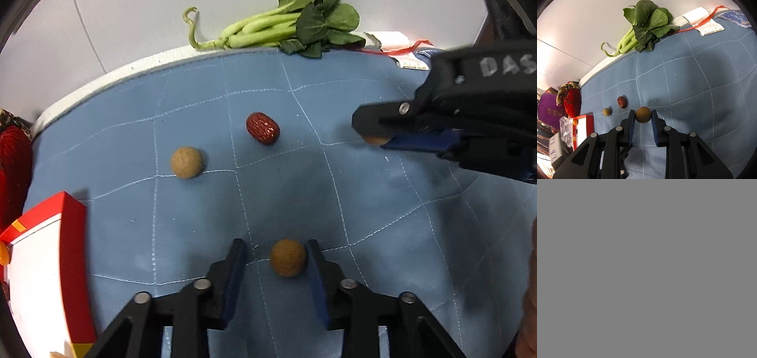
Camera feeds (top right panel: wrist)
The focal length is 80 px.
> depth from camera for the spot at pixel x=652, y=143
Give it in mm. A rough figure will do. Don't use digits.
one hundred thirty millimetres
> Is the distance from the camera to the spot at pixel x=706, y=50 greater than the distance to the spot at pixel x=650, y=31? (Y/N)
N
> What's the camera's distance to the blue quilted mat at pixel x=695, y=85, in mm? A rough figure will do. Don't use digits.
one hundred twelve millimetres
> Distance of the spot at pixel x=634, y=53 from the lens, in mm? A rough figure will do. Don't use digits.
two hundred fourteen millimetres
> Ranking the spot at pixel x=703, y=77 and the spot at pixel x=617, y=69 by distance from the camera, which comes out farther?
the spot at pixel x=617, y=69
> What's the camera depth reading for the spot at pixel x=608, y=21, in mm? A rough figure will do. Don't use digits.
one hundred sixty-six millimetres
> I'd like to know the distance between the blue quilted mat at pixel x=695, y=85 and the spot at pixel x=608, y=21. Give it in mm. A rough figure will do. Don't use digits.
two hundred sixty-two millimetres
